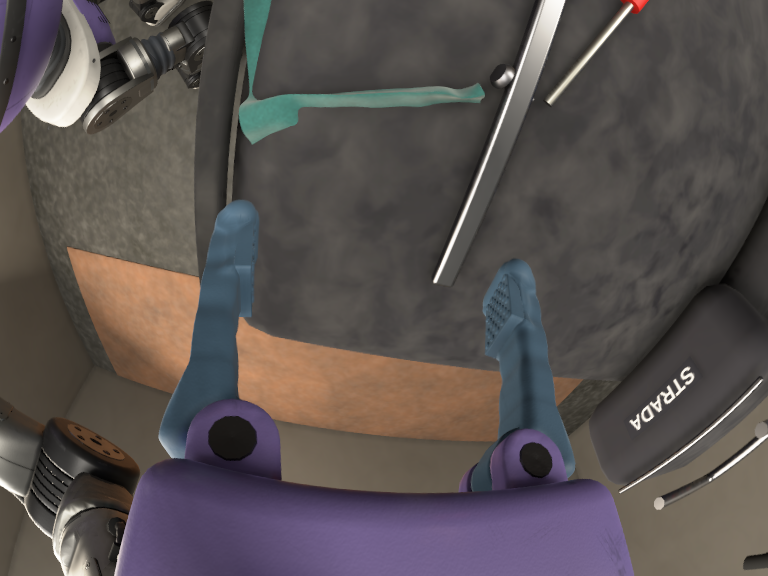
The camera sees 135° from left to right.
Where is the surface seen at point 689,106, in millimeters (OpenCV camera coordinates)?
(278, -165, 170)

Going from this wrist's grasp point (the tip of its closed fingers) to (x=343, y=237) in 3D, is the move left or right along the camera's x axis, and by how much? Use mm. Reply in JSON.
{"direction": "left", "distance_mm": 31}

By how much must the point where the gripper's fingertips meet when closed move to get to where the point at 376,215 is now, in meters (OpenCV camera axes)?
(-0.004, -0.042, 0.112)

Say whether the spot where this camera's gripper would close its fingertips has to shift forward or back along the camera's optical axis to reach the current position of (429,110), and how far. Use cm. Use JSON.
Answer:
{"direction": "forward", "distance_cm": 6.4}

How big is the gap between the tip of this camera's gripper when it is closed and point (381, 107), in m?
0.125

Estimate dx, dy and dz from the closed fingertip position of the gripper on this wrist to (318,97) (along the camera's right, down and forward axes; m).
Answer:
(-0.041, -0.111, 0.050)

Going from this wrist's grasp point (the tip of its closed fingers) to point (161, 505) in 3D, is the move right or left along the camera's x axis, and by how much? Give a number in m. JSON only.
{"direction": "left", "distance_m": 0.028}

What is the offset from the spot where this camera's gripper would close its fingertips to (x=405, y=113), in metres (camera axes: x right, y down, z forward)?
(0.016, -0.105, 0.065)

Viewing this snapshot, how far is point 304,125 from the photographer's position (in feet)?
0.667

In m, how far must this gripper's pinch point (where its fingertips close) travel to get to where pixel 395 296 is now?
0.163

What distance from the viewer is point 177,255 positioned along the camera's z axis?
4.038ft

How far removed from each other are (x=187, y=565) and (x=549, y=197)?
286 mm

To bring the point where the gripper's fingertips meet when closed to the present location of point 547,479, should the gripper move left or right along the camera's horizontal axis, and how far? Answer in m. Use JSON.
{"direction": "right", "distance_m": 0.038}

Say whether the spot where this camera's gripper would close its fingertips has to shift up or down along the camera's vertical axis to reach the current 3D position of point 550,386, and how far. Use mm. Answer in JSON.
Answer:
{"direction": "down", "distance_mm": 42}

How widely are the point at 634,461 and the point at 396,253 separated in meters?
0.439

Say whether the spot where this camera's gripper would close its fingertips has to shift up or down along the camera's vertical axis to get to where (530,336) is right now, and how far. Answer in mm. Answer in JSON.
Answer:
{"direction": "down", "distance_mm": 30}

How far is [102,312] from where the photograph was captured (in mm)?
1422

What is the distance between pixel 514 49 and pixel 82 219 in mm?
1797

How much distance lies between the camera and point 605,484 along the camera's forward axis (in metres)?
1.808

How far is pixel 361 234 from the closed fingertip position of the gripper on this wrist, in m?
0.127
